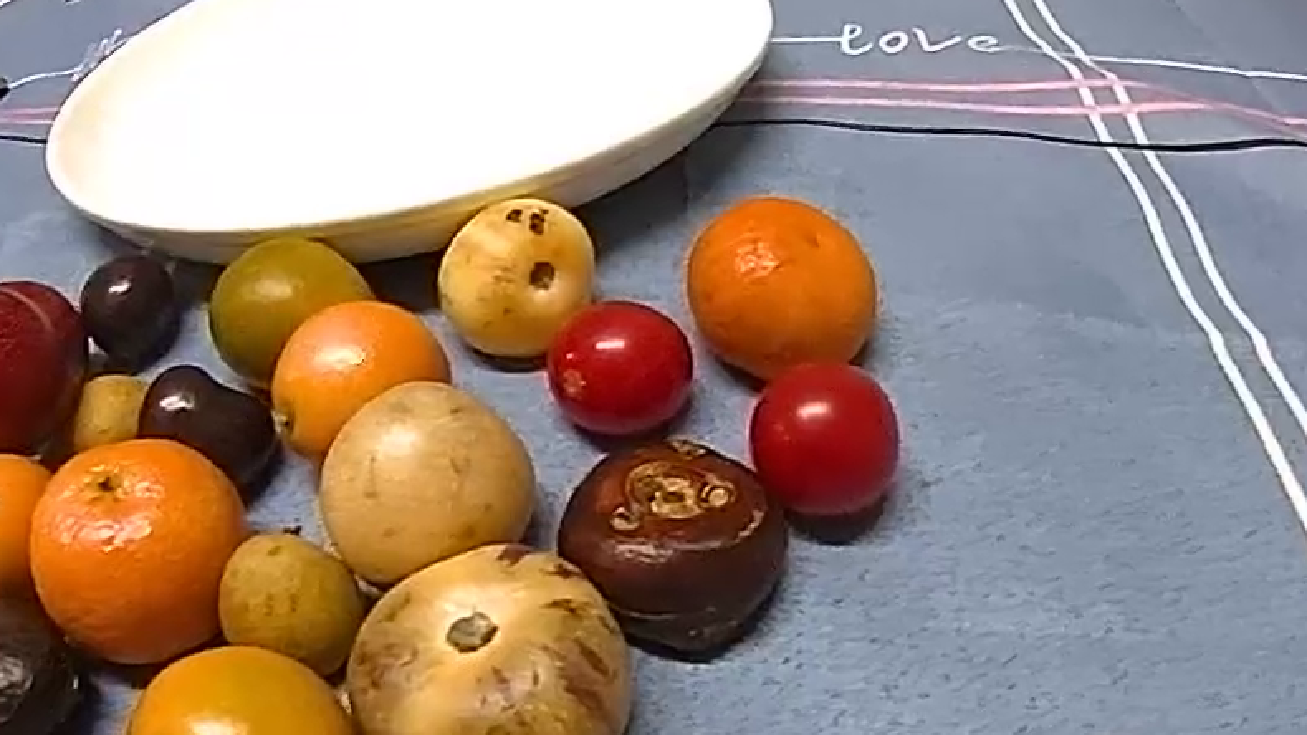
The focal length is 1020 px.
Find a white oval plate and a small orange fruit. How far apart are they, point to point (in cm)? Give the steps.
White oval plate: at (366, 91), depth: about 35.4 cm
Small orange fruit: at (780, 285), depth: about 21.6 cm
Offset across the image: about 16.4 cm
Depth offset = 35.4 - 21.6 = 13.8 cm
Distance = sqrt(offset across the image^2 + depth offset^2) = sqrt(16.4^2 + 13.8^2) = 21.4 cm
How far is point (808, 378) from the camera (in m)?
0.193
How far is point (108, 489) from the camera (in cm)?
17.4
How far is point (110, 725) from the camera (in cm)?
17.5
